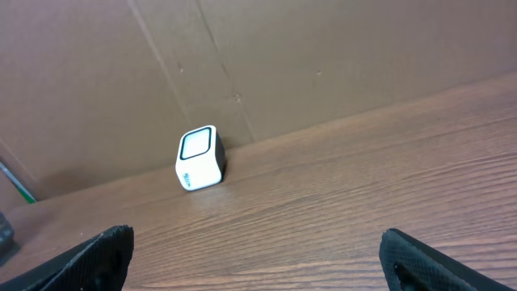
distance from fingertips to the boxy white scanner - 0.444 m.
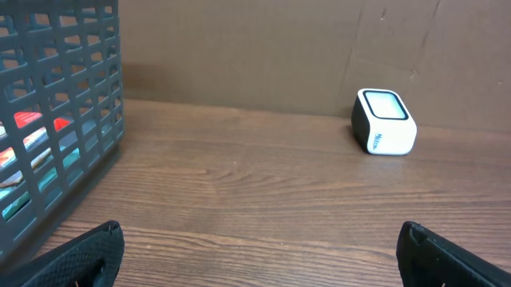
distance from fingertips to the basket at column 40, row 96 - 0.242 m.
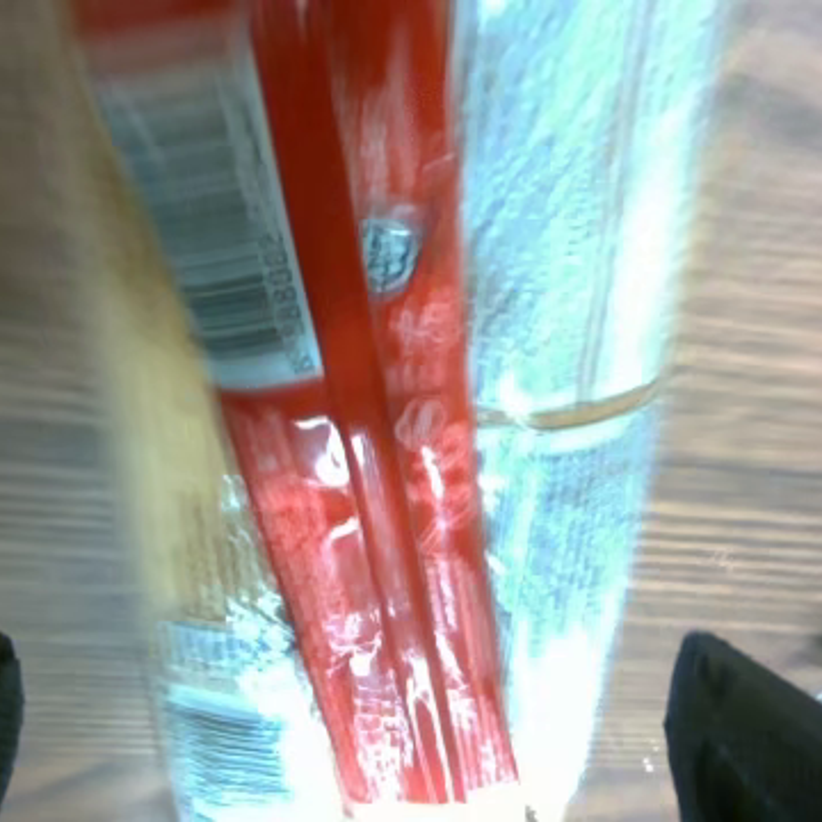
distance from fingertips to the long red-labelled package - 0.068 m.
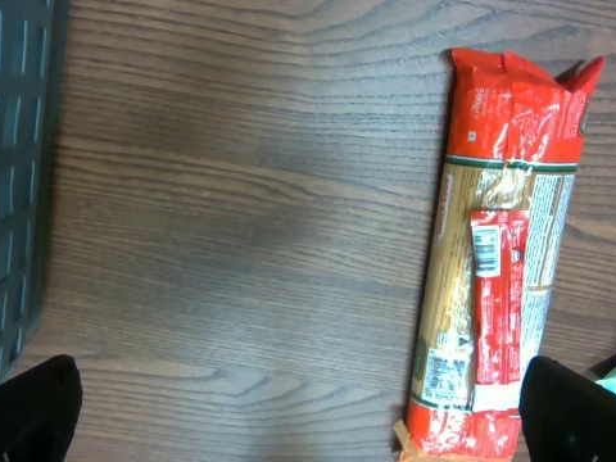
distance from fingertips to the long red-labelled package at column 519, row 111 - 0.228 m.
